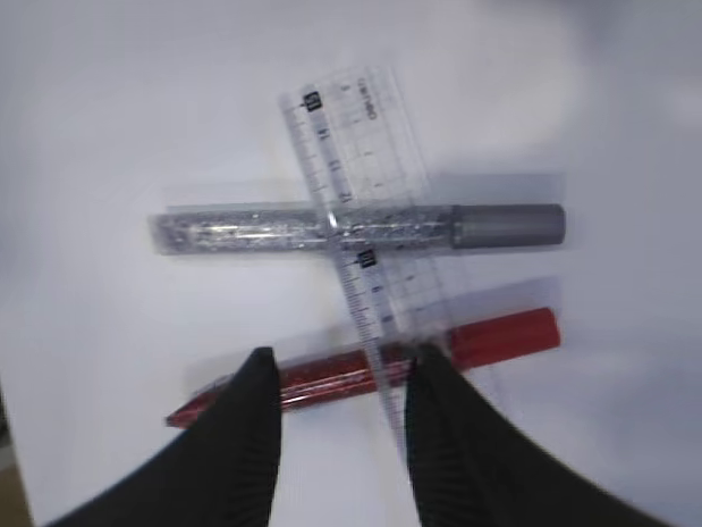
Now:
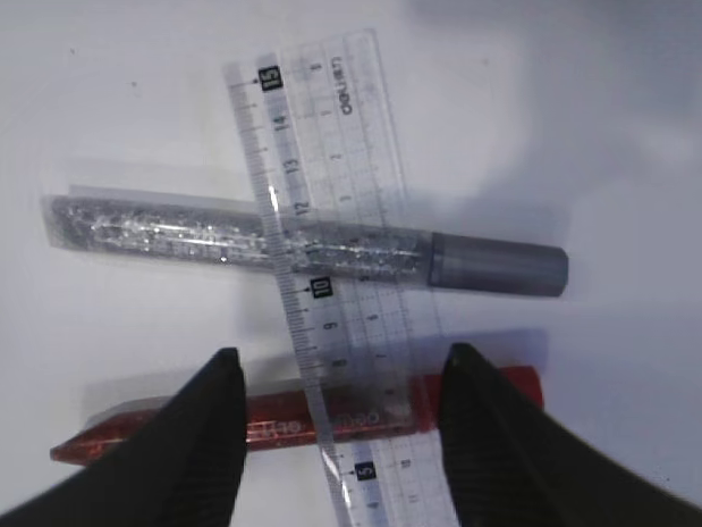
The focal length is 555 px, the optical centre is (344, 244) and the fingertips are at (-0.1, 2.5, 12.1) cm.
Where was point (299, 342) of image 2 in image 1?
[354, 305]
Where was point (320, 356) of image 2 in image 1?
[372, 314]
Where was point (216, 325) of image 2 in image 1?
[290, 300]
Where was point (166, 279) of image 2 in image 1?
[246, 271]
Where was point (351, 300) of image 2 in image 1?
[392, 266]
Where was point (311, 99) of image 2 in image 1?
[344, 112]
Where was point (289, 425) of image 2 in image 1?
[354, 375]
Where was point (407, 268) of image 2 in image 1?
[434, 235]
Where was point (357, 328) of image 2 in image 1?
[399, 288]
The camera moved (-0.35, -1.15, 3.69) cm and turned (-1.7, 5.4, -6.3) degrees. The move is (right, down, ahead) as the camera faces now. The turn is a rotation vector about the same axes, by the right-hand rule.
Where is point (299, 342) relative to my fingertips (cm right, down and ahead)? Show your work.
Match in image 1: (354, 305)
Lens distortion: small
Without the rotation = (354, 305) rotated by (1.7, -5.4, 6.3) degrees = (296, 286)
Shift in y = 286 - 342 = -56 px
Pixels from centre = 286 - 244 = 42 px
Depth = (focal length × move down - pixels from centre × move ahead) / shift = (555 × (-1.15) - 42 × 3.69) / (-56) = (-638.25 - 154.98) / (-56) = -793.23 / (-56) = 14.2 cm
Right of the camera = (x - centre x) × depth / focal length = (299 - 344) × 14.2 / 555 = -1.2 cm
Down from the camera = (y - centre y) × depth / focal length = (342 - 244) × 14.2 / 555 = 2.5 cm
From the fingertips = (right, down, depth) - fingertips = (-1.2, 2.5, 14.2) - (-0.1, 2.5, 12.1) = (-1.1, 0.0, 2.1) cm
Between the fingers? no
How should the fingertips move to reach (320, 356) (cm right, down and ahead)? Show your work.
Match in image 1: (372, 314)
Lens distortion: small
Without the rotation = (372, 314) rotated by (1.7, -5.4, 6.3) degrees = (313, 297)
Shift in y = 297 - 356 = -59 px
Pixels from centre = 297 - 244 = 53 px
Depth = (focal length × move down - pixels from centre × move ahead) / shift = (555 × (-1.15) - 53 × 3.69) / (-59) = (-638.25 - 195.57) / (-59) = -833.82 / (-59) = 14.1 cm
Right of the camera = (x - centre x) × depth / focal length = (320 - 344) × 14.1 / 555 = -0.6 cm
Down from the camera = (y - centre y) × depth / focal length = (356 - 244) × 14.1 / 555 = 2.8 cm
From the fingertips = (right, down, depth) - fingertips = (-0.6, 2.8, 14.1) - (-0.1, 2.5, 12.1) = (-0.5, 0.3, 2.0) cm
Between the fingers? no
